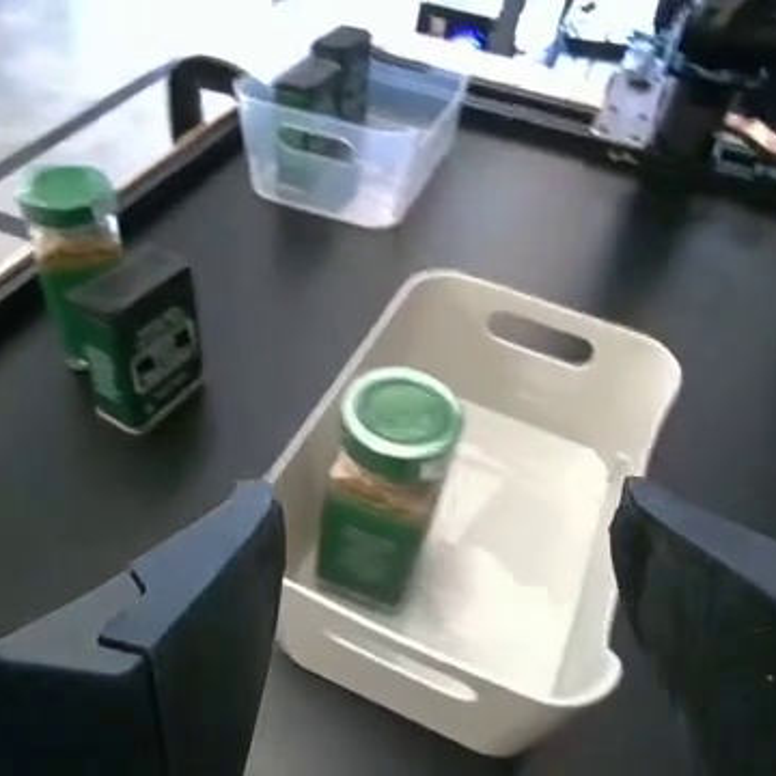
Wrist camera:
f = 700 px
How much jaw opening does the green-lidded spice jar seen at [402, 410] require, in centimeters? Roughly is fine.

4cm.

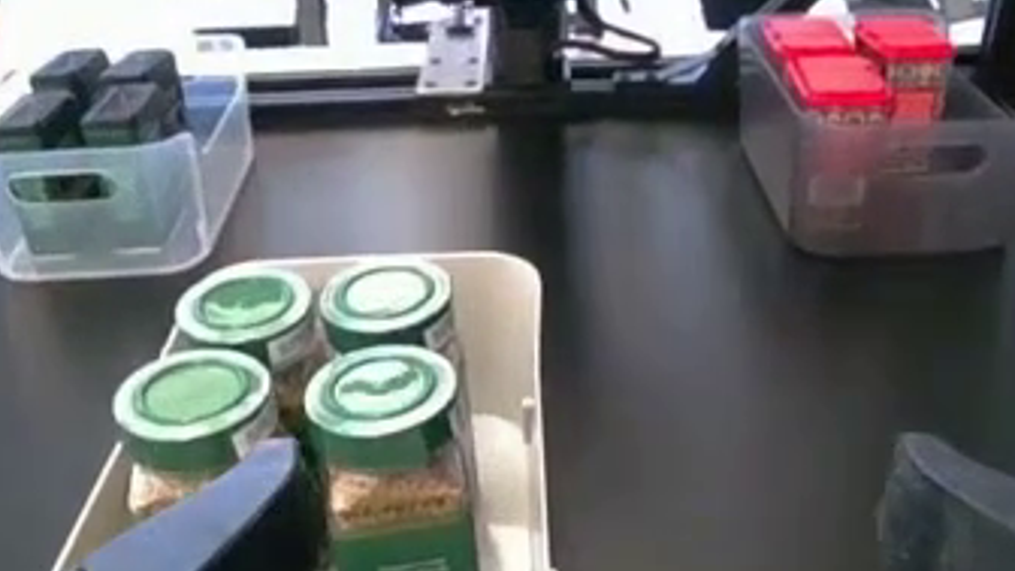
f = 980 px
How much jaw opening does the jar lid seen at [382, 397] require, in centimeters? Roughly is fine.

4cm.

